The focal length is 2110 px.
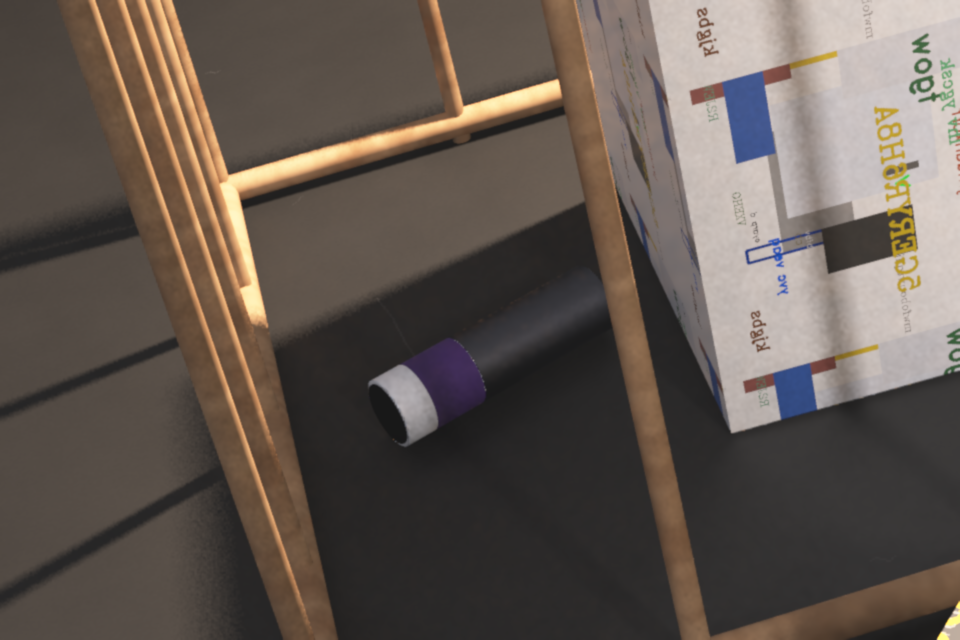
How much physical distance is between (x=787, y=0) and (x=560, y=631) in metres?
0.11

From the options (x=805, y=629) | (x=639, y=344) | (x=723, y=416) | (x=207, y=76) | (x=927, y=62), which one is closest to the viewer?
(x=639, y=344)

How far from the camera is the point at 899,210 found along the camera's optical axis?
1.200 feet

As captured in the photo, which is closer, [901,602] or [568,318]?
[901,602]

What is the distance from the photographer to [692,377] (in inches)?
15.86

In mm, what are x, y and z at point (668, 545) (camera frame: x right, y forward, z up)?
(28, 316, -34)

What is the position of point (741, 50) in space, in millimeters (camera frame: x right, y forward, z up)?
(43, 345, 44)

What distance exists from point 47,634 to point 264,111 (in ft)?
0.65

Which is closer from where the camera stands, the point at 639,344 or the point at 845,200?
the point at 639,344

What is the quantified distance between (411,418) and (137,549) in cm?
5.7

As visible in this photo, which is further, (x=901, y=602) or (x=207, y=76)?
(x=207, y=76)

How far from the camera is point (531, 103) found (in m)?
0.50

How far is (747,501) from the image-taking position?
0.37 metres

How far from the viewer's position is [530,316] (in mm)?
408

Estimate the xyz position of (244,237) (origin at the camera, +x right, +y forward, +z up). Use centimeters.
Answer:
(-5.3, 47.5, 1.9)

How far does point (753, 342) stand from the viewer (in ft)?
1.23

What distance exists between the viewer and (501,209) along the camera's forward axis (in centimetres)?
47.3

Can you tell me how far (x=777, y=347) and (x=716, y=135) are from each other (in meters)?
0.04

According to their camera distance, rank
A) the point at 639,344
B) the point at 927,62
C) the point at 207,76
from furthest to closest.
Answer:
1. the point at 207,76
2. the point at 927,62
3. the point at 639,344

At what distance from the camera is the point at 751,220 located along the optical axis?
0.36m

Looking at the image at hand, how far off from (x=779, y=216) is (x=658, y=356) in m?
0.06

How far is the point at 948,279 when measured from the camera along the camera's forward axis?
375mm

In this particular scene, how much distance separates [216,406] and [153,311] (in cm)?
18.5
